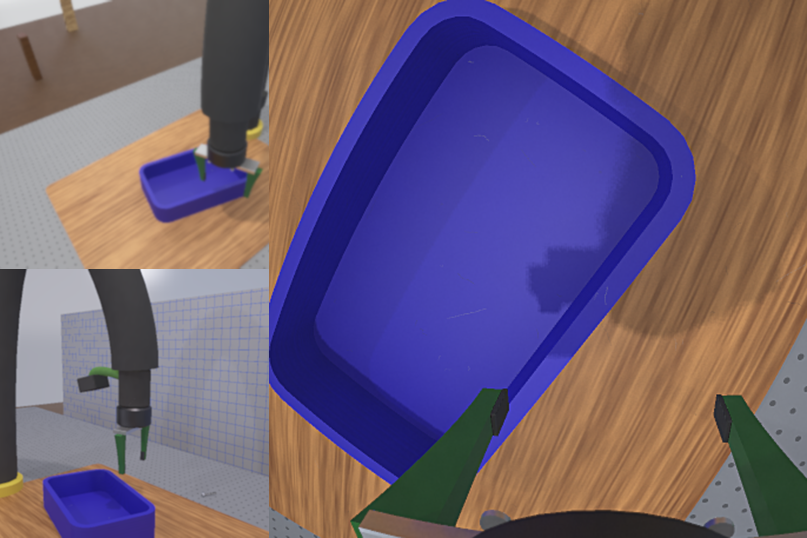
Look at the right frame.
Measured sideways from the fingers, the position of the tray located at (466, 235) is 64 mm to the left.
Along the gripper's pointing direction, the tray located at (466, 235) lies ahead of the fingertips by 62 mm.
